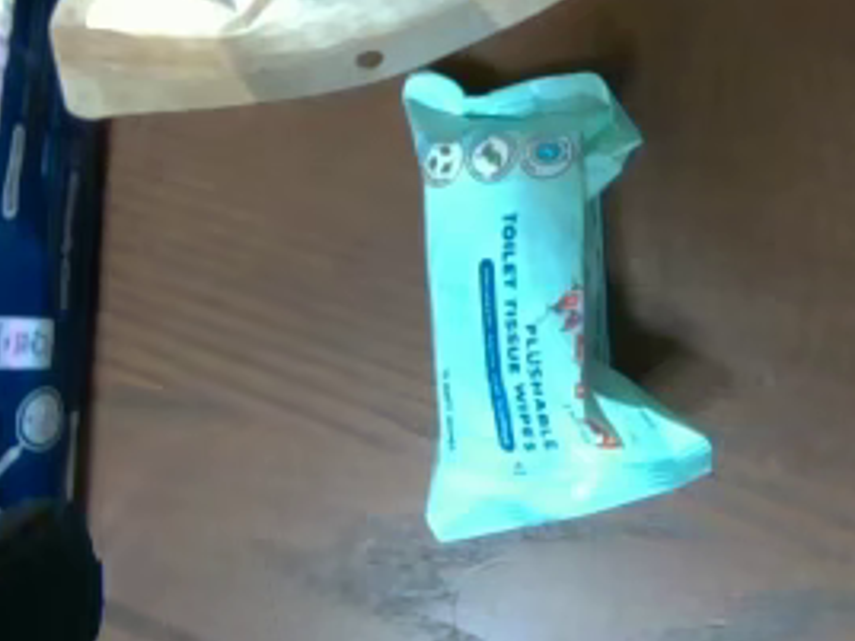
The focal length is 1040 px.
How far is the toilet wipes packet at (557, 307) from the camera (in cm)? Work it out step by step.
Actual size ≈ 11.8 cm
Opposite edges: (545, 77), (569, 516)
Size in pixels = √((569 − 545)² + (516 − 77)²) = 440 px
Distance from the camera = focal length × actual size ÷ size in pixels = 1040 × 11.8 ÷ 440 = 27.9 cm
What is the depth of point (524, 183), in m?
0.27
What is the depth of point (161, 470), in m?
0.31
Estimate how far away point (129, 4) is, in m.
0.28
